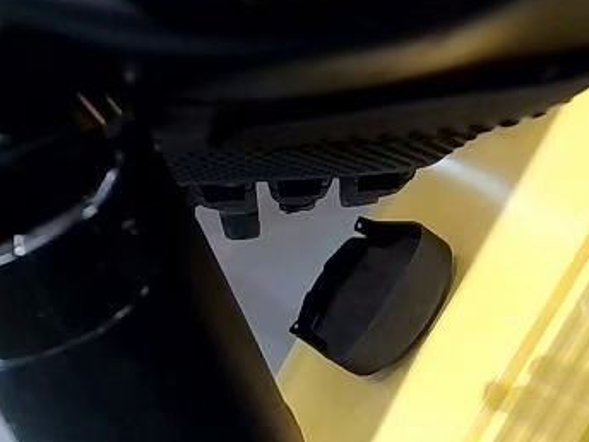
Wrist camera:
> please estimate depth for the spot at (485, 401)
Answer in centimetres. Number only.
28.6
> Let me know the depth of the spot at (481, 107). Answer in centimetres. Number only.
7.4
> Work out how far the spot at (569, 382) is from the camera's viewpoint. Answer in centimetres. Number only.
27.9
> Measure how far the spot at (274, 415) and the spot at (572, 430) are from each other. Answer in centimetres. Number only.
26.8
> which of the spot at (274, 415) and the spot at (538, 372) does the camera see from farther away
spot at (538, 372)
